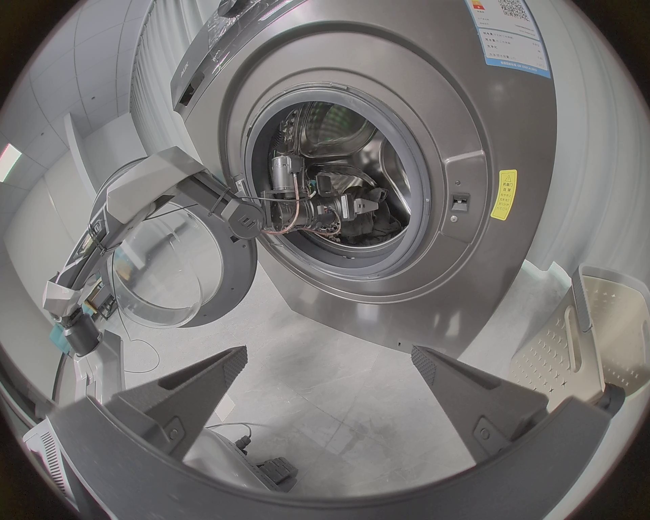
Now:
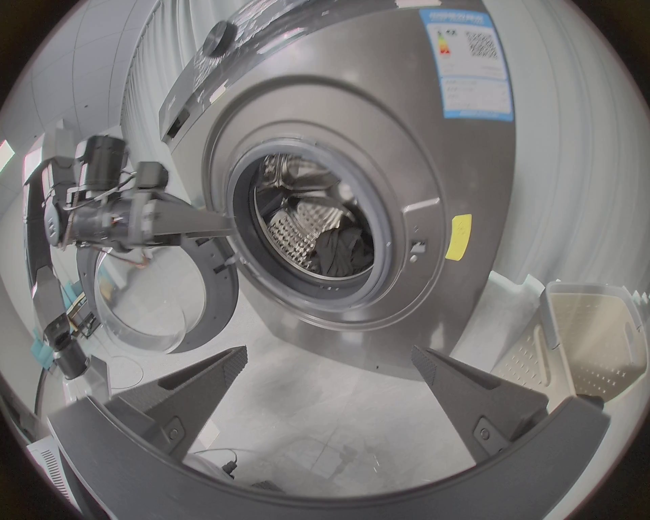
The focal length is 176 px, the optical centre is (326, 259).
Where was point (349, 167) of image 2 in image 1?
[385, 113]
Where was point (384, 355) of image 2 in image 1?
[408, 331]
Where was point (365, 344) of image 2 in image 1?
[387, 320]
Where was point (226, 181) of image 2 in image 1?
[245, 141]
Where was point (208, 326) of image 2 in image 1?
[225, 298]
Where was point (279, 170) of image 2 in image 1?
[298, 139]
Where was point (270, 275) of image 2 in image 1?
[291, 243]
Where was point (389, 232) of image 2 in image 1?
[428, 187]
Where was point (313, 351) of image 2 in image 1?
[332, 325]
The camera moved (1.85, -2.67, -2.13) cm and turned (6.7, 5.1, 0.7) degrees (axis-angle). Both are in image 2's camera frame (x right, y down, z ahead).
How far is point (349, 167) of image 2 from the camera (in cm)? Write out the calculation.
Same point in image 1: (385, 113)
Lens distortion: too large to triangulate
Estimated depth: about 18.4 cm
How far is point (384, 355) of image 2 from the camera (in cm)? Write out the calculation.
Same point in image 1: (408, 331)
Lens distortion: too large to triangulate
Estimated depth: about 39.3 cm
